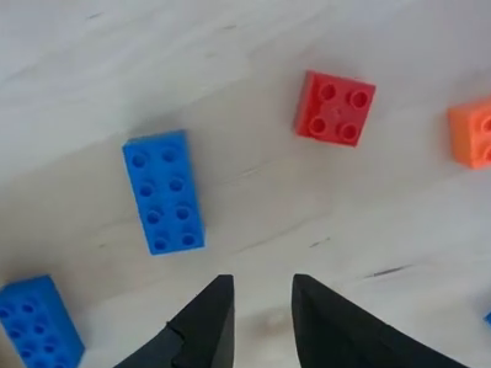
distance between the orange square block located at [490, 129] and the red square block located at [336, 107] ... 8.5 cm.
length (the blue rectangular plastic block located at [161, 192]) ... 6.6 cm.
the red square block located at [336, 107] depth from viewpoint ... 19.8 cm.
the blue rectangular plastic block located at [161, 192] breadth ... 3.3 cm.
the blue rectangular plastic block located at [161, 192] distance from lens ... 21.5 cm.
